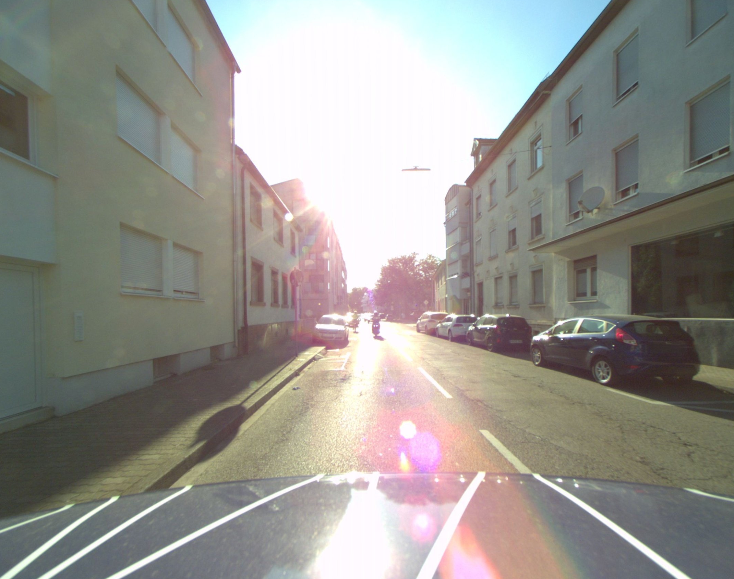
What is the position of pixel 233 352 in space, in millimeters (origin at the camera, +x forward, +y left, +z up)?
(10375, 4396, -2120)

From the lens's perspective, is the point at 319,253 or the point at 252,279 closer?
the point at 252,279

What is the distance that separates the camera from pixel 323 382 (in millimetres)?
7573

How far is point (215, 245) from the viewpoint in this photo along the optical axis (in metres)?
9.46

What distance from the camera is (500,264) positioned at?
19.1 meters

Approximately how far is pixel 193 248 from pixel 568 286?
13.5 meters

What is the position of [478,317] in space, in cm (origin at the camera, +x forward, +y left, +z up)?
(2280, -837, -214)

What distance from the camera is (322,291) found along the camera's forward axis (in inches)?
1477

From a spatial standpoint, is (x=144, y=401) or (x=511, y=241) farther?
(x=511, y=241)

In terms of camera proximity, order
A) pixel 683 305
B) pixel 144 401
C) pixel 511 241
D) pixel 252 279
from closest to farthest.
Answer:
pixel 144 401
pixel 683 305
pixel 252 279
pixel 511 241

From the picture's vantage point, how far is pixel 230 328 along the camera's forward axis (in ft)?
33.3

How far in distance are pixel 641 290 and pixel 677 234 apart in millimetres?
1819

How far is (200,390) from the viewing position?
21.6 ft

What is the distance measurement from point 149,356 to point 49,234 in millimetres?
2790

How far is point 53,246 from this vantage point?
4619 mm

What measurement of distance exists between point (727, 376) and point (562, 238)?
749cm

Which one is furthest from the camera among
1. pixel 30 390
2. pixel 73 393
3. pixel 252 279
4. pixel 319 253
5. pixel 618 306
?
pixel 319 253

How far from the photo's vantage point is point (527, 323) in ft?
51.3

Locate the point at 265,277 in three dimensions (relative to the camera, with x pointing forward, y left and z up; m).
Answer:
(13.64, 4.29, 0.48)

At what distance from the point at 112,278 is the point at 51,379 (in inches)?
72.1

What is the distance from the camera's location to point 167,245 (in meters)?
7.18

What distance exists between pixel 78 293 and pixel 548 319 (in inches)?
612

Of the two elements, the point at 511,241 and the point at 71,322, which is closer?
the point at 71,322
